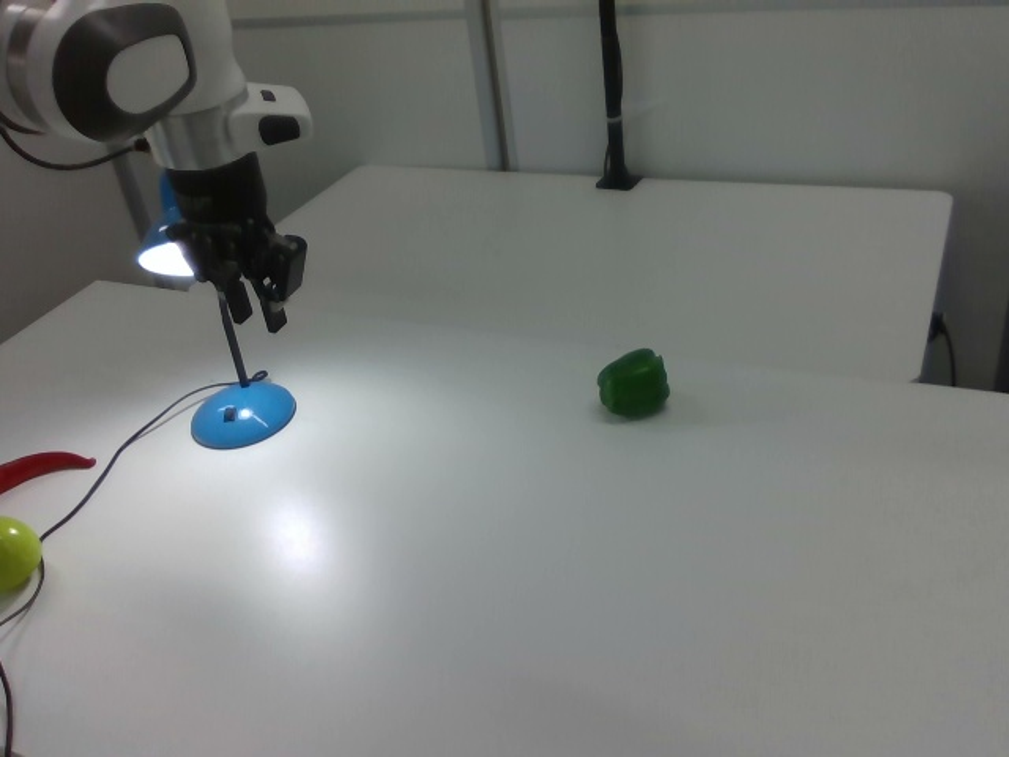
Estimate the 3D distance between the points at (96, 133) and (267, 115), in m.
0.146
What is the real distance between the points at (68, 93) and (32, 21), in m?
0.055
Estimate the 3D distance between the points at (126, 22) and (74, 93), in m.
0.061
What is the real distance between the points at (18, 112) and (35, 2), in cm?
7.4
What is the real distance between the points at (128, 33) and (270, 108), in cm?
14.1
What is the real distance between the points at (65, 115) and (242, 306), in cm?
29.3
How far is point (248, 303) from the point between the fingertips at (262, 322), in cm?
2.4
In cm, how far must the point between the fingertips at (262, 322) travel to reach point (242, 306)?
2.4
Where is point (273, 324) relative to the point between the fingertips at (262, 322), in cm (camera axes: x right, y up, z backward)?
1.6, -0.3, 2.2
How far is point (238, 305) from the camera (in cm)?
90.0
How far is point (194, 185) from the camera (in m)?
0.774
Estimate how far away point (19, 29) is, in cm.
63.1
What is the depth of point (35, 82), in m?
0.627
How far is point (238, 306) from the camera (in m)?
0.901
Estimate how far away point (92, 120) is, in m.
0.643
